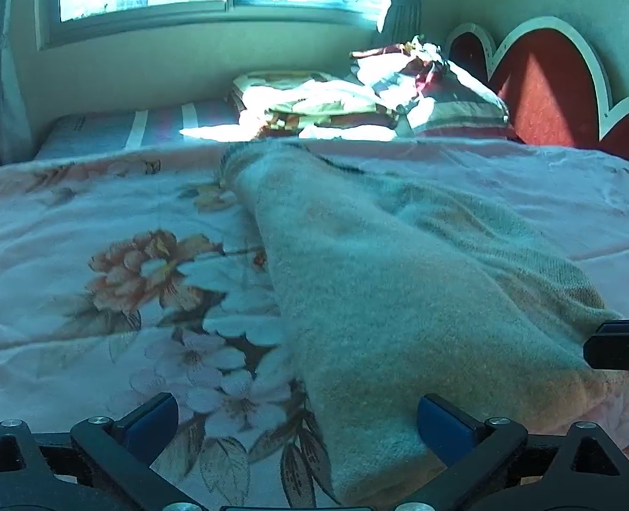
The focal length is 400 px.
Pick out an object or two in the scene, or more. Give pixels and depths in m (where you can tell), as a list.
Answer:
- cream knitted sweater (405, 282)
- red heart-shaped headboard (554, 85): 1.335 m
- pink floral bed cover (34, 308): 0.219 m
- pillow (453, 96): 1.338 m

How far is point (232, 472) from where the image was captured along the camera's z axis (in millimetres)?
158

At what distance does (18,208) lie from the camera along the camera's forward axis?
1.068ft

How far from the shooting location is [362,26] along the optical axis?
6.010 feet

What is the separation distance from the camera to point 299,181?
0.275 meters

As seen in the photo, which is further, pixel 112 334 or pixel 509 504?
pixel 112 334

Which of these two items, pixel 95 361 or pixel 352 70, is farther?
pixel 352 70

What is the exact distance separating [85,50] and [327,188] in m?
1.789

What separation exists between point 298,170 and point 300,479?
0.209 m

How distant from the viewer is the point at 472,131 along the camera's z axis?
138.4 centimetres

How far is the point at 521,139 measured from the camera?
156.8cm

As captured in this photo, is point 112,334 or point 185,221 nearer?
point 112,334

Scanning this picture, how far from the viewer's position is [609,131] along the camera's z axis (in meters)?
1.130

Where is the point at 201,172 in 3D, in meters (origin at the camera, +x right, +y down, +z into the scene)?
(-0.116, -0.089, 0.399)

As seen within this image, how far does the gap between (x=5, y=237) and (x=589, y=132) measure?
1709 mm

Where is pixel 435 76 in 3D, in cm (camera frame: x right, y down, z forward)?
(45.6, -68.8, 134.8)

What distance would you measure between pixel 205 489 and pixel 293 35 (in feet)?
6.534

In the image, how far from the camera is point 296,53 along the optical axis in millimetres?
1789
